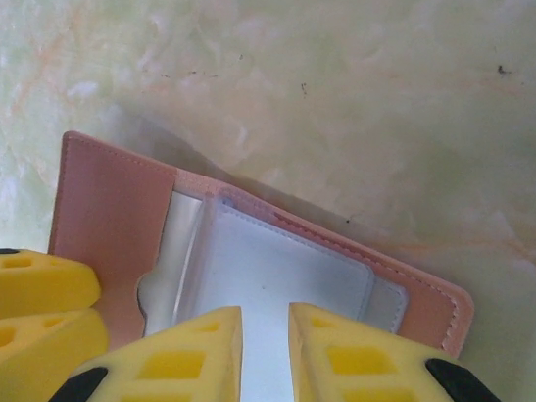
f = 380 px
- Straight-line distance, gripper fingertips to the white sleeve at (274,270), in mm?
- 27 mm
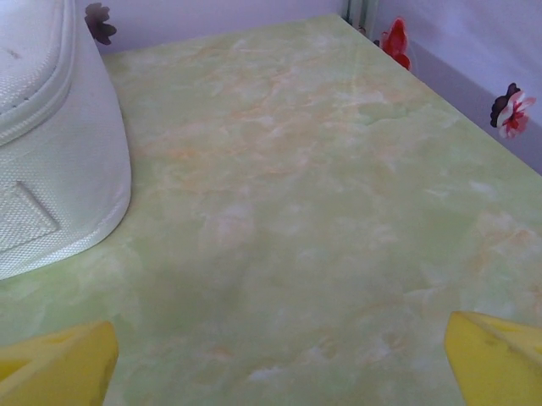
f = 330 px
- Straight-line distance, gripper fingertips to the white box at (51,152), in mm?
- 127 mm
